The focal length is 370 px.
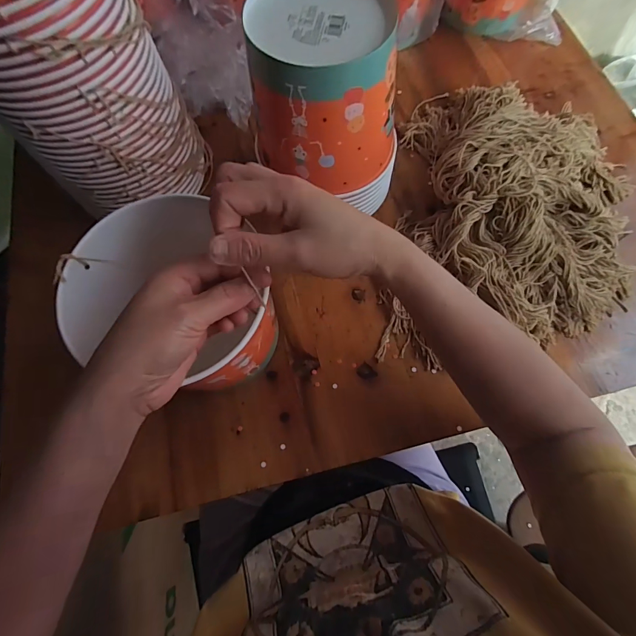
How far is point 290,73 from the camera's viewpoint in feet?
0.993

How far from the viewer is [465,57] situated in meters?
0.561

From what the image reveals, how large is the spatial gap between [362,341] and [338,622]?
24.7 cm

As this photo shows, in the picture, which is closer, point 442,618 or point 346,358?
point 442,618

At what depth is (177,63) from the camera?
0.488m

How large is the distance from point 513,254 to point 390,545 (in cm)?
31.6

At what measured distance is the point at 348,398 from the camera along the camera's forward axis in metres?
0.387

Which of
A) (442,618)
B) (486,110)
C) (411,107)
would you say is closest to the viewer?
(442,618)

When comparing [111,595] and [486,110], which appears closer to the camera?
[486,110]

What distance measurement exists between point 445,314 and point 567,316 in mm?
223

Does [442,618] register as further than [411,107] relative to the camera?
No

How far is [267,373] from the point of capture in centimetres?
40.5

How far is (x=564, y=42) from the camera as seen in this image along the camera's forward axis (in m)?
0.557

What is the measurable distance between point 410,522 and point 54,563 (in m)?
0.267

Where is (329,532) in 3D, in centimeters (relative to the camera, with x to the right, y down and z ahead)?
(1.1, 19.4, 32.6)

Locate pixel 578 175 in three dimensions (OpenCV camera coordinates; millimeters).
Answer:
(325, -177, 446)

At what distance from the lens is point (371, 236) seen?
24.1 centimetres

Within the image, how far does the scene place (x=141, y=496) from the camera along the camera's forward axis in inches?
14.38

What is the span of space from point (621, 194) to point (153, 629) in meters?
0.953

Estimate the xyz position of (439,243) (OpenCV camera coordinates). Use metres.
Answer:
(0.138, -0.083, 0.410)

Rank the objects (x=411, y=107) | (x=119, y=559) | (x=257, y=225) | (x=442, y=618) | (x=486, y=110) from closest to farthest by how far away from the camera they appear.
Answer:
(x=442, y=618), (x=257, y=225), (x=486, y=110), (x=411, y=107), (x=119, y=559)

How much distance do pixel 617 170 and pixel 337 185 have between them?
38.5 cm

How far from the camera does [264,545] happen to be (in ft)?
1.058
